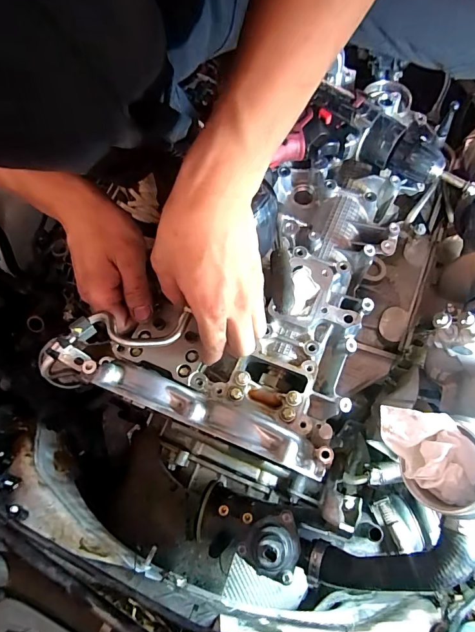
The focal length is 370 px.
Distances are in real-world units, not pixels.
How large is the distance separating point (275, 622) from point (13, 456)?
1.247ft

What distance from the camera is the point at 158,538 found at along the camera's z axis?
1.592 ft

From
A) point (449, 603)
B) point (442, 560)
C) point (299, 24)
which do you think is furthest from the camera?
point (449, 603)

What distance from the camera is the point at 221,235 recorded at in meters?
0.257

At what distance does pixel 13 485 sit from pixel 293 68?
515 mm

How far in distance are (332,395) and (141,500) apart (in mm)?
352

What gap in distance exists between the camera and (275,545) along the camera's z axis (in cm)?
30.3

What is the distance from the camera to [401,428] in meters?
0.260

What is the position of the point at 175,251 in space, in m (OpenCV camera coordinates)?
(-0.040, -0.043, 0.260)

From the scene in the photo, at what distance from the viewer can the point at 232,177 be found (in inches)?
9.65

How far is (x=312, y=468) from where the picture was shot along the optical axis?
0.923ft

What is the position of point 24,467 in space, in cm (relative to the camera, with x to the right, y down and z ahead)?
(-26.4, 19.3, 47.8)

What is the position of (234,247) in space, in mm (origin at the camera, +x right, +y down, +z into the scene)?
(0, -47, 266)

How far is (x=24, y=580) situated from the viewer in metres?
0.319

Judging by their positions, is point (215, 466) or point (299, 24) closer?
point (299, 24)

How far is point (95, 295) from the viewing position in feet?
1.078

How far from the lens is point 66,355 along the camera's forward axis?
1.087 ft

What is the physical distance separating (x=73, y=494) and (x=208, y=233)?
0.419m

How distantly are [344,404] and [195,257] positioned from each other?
0.190 metres

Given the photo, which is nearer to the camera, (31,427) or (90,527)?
(90,527)

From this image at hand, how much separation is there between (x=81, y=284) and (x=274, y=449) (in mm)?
211

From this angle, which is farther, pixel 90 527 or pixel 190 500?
pixel 190 500

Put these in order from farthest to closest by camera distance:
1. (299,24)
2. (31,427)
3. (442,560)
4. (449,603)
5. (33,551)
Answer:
(31,427), (449,603), (33,551), (442,560), (299,24)
